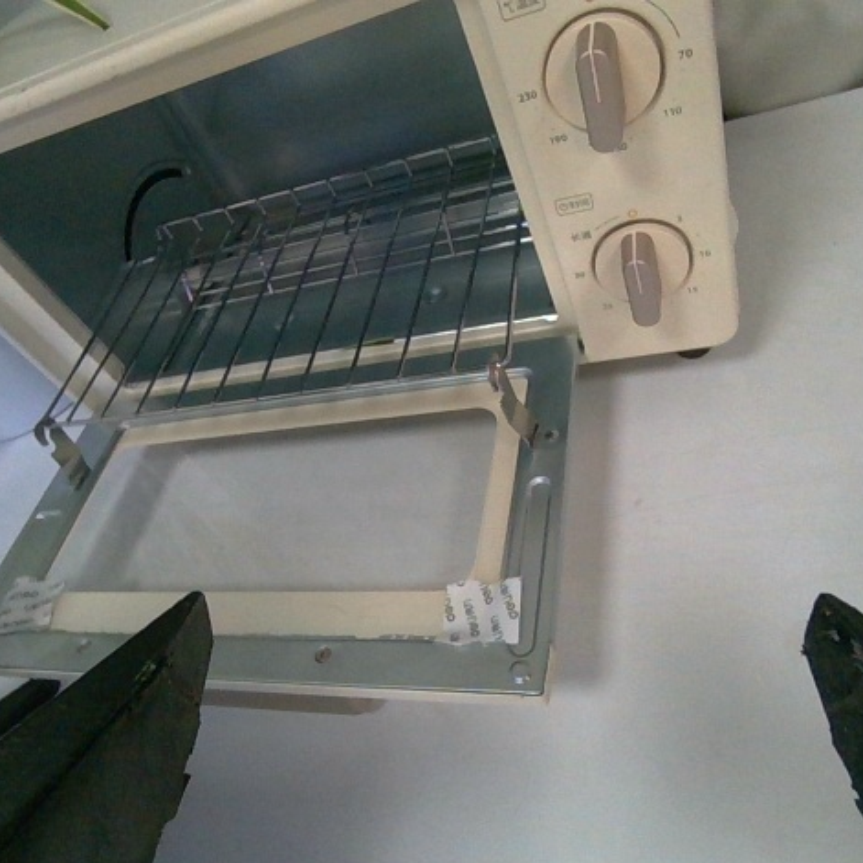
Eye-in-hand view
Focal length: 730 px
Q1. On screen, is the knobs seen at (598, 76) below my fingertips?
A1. No.

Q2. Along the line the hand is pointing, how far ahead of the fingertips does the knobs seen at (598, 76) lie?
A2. Roughly 15.6 centimetres.

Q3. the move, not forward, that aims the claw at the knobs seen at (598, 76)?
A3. Translate 3.8 centimetres right and 5.8 centimetres up.

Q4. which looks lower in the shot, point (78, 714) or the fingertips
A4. In the shot, point (78, 714) appears lower than the fingertips.

